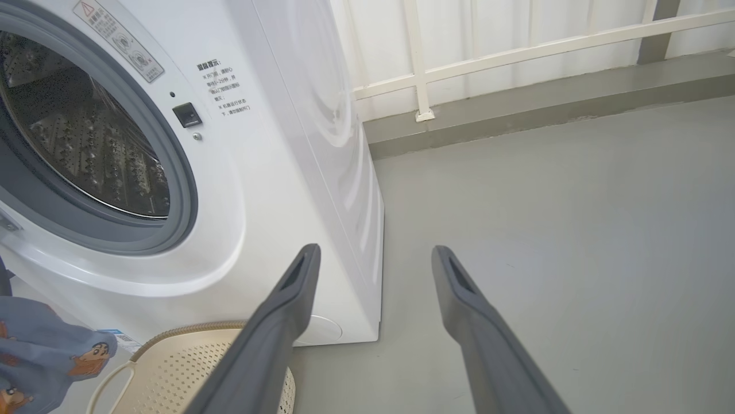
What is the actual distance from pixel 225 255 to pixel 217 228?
45mm

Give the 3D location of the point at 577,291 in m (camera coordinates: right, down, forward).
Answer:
(0.369, 0.144, 0.487)

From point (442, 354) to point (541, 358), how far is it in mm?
147

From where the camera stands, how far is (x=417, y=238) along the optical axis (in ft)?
2.302

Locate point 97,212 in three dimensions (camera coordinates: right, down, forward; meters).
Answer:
(-0.428, 0.006, 0.437)

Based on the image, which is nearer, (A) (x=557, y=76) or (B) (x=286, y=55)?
(B) (x=286, y=55)

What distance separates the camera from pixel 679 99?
2.733 ft

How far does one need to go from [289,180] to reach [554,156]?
814 mm

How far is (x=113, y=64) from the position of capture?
0.833 ft

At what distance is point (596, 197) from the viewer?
0.643 meters

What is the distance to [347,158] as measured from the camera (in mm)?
480

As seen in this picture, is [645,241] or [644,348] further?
[645,241]

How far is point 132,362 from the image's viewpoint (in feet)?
1.509

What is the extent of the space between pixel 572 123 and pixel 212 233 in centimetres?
107.9

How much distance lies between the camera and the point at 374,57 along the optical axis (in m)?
0.991

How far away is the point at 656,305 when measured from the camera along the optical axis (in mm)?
430

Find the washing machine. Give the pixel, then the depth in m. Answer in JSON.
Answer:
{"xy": [275, 190], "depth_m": 0.308}

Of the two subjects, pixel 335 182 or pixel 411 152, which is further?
pixel 411 152
